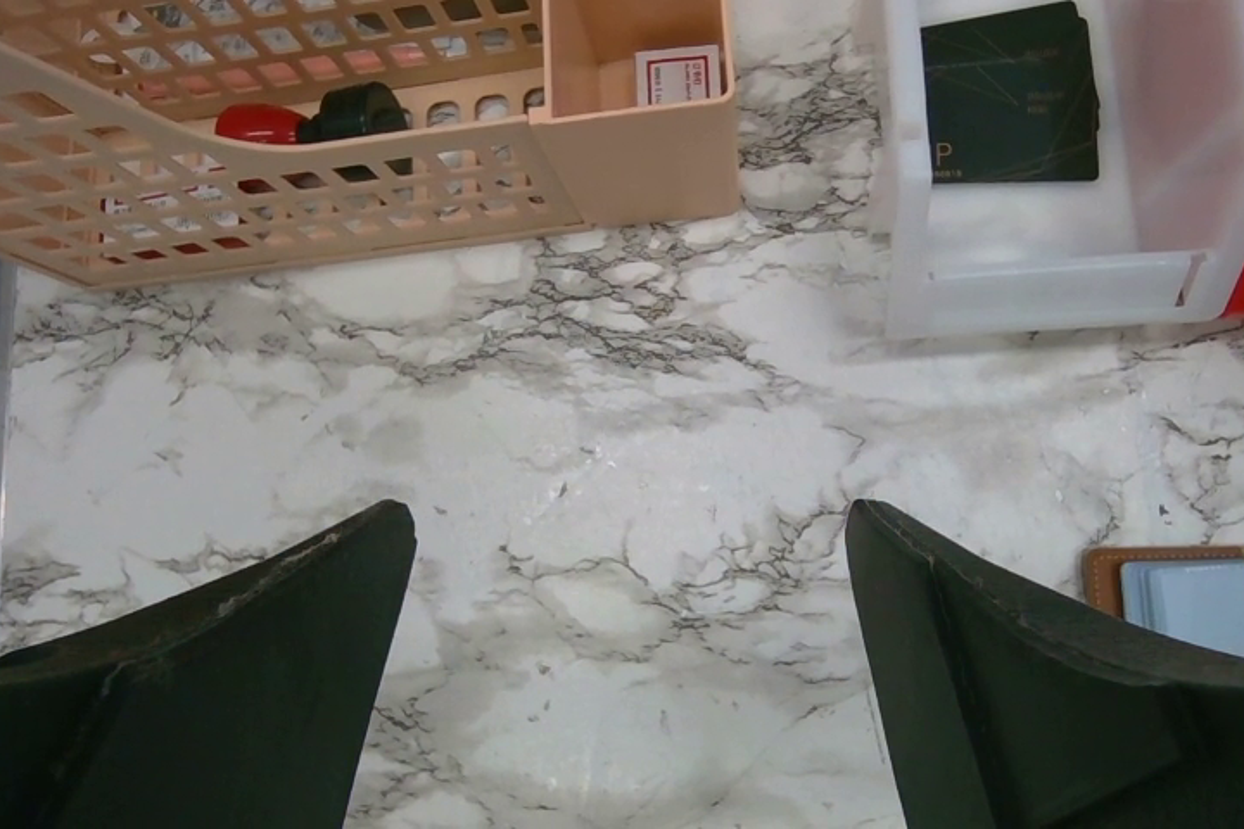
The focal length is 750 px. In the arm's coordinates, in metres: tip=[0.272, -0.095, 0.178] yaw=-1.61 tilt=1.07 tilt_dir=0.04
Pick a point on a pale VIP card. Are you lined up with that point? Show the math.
Pale VIP card: at (679, 73)
Where the gripper would land if lowered straight down: (699, 544)
Error right in the picture ≈ -0.005 m
Error up in the picture ≈ 0.202 m
Picture right, in the arm's axes = (cos(yaw), sin(yaw)) = (cos(-1.61), sin(-1.61)) = (-0.039, -0.999)
Picture up, in the arm's axes = (-sin(yaw), cos(yaw)) = (0.999, -0.039)
Move = error right × picture right + error up × picture up = -0.005 × (-0.039, -0.999) + 0.202 × (0.999, -0.039) = (0.202, -0.003) m
Target = tip + move = (0.272, -0.095) + (0.202, -0.003) = (0.474, -0.098) m
Length of the move = √(0.202² + (-0.003)²) = 0.202 m
Lined up (within 0.02 m)? 0.202 ≥ 0.02, so no
